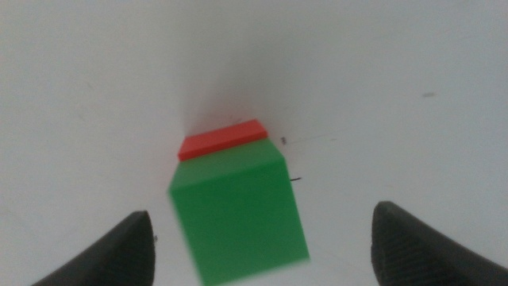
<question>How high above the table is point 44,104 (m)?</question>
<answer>0.000 metres</answer>
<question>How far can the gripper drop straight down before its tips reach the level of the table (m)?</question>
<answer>0.125 metres</answer>
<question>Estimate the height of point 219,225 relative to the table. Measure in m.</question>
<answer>0.097 metres</answer>
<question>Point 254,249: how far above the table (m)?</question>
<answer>0.097 metres</answer>
